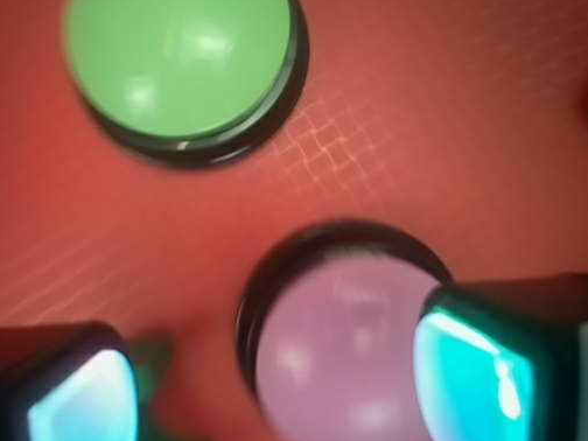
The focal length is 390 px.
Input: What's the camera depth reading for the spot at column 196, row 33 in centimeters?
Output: About 11.1 cm
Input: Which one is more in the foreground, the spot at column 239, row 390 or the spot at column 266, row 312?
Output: The spot at column 266, row 312
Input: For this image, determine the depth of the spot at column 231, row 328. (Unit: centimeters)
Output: About 15.1 cm
